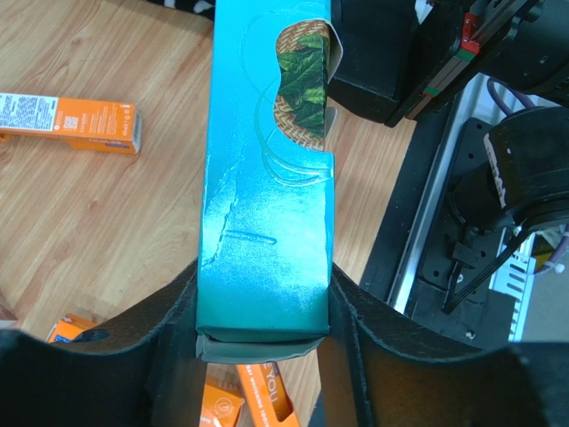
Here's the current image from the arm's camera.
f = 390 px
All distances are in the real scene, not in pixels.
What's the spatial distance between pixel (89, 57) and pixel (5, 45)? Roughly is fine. 8 centimeters
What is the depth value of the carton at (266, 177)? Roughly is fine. 12 centimeters
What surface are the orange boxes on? A light wood-grain surface.
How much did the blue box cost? Can't tell from the photo.
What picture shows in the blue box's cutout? Green leaves on a tan, woven-looking background show through the cutout.
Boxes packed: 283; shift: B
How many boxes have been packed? 283 boxes.
